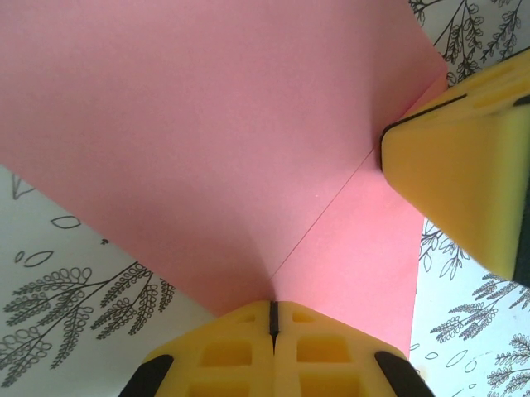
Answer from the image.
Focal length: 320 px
> Measure the gap from the fingertips to the paper plane at (x=207, y=149). Round it.
5 cm
